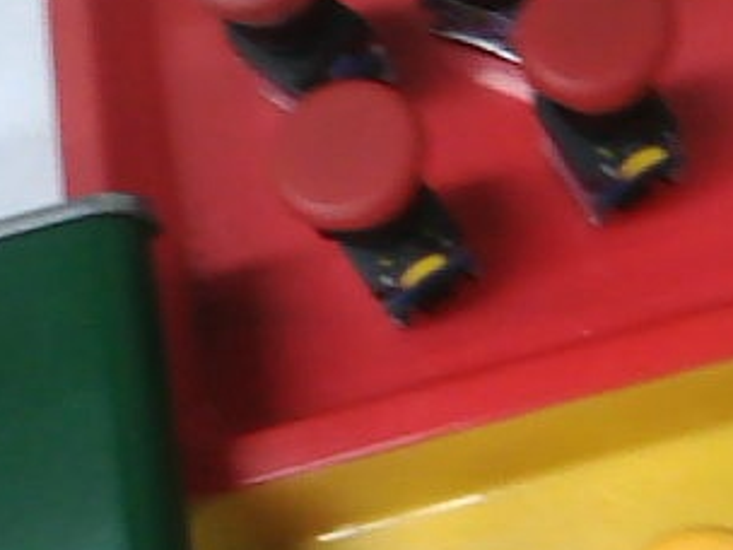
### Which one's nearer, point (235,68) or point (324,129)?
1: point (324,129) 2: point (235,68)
1

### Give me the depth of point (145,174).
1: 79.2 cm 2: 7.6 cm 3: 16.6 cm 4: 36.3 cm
4

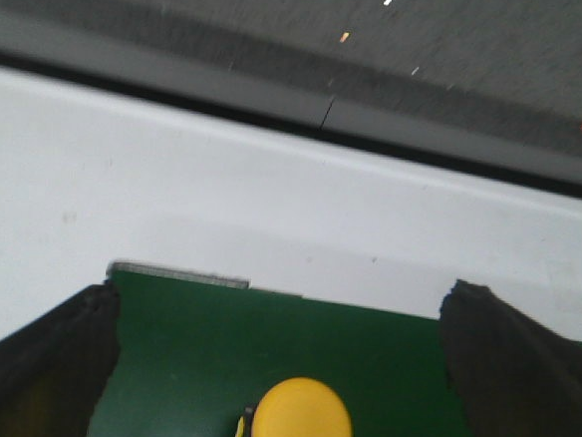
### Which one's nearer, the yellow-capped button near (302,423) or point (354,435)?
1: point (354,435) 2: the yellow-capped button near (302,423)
2

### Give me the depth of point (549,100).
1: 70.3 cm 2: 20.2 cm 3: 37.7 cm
3

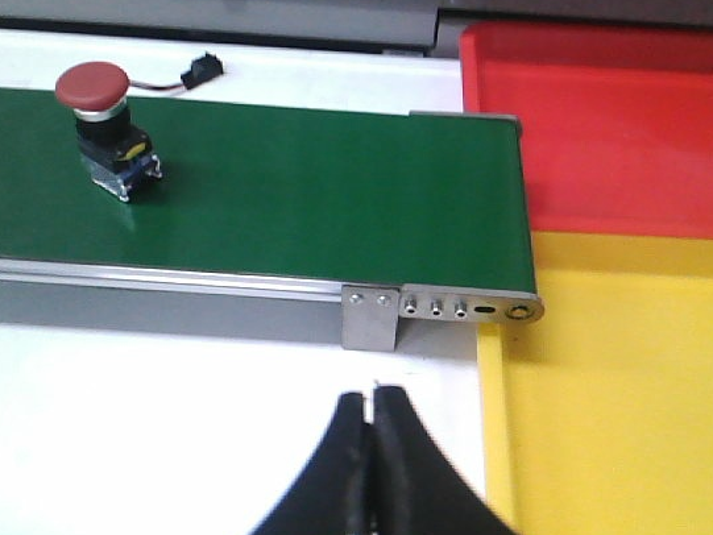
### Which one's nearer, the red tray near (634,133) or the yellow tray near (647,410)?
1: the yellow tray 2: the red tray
1

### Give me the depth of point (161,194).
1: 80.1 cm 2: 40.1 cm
2

